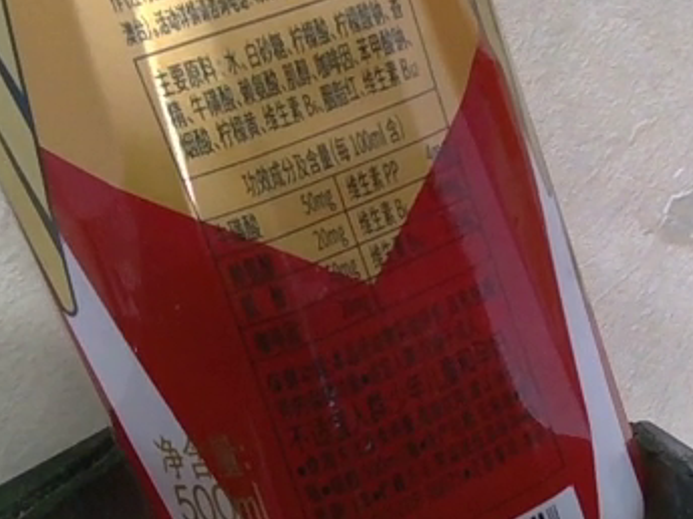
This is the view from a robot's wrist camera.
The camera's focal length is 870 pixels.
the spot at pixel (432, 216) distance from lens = 97 millimetres
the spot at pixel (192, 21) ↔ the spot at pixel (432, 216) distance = 32 millimetres
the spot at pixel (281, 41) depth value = 92 millimetres
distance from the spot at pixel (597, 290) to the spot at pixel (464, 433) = 93 millimetres
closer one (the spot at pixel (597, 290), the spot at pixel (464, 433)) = the spot at pixel (464, 433)
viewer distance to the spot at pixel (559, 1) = 169 millimetres
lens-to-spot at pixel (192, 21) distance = 91 millimetres
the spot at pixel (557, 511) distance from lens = 104 millimetres
